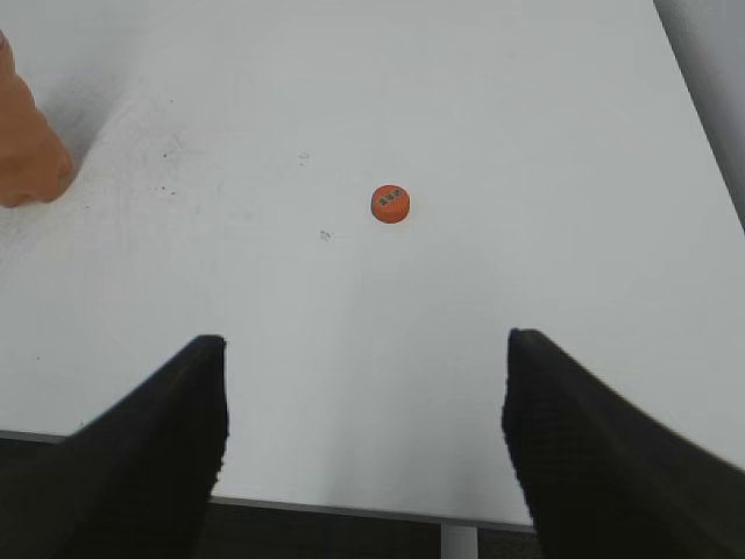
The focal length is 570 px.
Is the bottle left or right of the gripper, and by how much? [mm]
228 left

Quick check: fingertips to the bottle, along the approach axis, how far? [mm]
303

